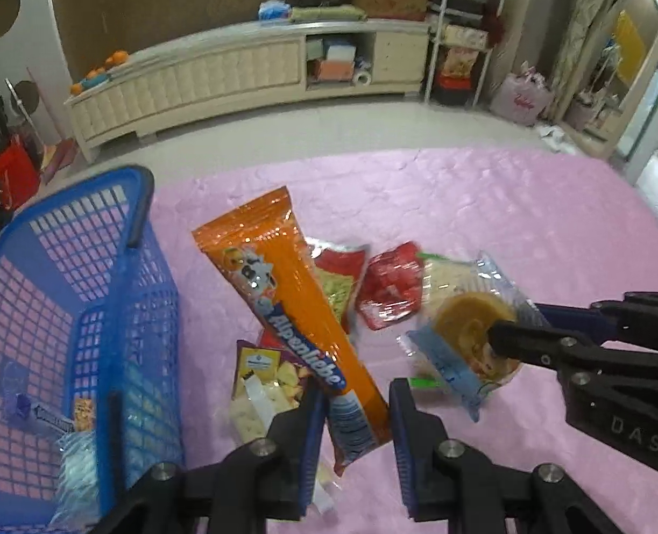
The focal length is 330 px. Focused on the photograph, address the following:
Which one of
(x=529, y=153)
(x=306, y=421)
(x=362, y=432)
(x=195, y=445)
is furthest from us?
(x=529, y=153)

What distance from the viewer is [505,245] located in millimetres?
315

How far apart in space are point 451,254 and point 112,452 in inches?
12.17

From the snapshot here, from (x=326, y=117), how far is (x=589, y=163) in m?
1.085

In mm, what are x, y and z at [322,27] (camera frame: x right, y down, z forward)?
(-50, -1005, 1106)

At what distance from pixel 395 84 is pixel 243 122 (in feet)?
2.396

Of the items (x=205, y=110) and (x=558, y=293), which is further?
(x=205, y=110)

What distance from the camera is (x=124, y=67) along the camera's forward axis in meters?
0.990

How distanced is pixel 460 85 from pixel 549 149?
53.8cm

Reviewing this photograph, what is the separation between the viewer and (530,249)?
313mm

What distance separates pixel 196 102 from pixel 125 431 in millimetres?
1481

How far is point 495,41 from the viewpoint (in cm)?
114.7

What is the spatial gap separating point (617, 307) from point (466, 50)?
159.3cm

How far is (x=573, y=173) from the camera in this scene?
0.414 metres

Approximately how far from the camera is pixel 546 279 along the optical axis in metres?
0.288

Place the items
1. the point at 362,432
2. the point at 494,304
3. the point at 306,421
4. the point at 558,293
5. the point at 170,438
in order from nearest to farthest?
the point at 306,421, the point at 362,432, the point at 494,304, the point at 170,438, the point at 558,293

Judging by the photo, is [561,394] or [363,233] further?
[363,233]

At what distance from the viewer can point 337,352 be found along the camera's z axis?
0.103 metres

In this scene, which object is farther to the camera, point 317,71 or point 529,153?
point 317,71

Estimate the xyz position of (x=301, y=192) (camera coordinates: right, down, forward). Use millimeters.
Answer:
(-31, -84, 362)

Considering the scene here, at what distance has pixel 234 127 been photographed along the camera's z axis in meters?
1.286

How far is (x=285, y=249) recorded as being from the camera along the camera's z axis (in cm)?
10.0

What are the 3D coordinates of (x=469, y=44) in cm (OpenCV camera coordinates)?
(61.4, -105.9, 116.6)
